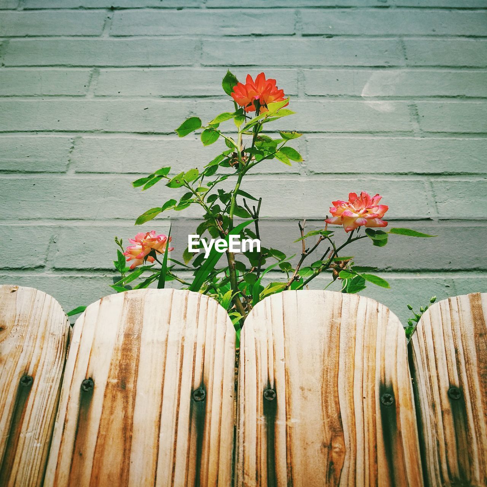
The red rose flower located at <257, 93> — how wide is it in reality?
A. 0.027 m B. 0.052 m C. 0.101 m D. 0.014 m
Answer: B
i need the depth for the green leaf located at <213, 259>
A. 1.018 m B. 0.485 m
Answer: B
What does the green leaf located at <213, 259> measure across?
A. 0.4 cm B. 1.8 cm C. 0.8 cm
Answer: B
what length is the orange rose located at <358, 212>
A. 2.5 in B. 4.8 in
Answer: A
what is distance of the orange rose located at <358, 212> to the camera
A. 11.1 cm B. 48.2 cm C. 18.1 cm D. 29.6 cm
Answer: B
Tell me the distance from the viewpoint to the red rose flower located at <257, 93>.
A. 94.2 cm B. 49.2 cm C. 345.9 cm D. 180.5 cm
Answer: B
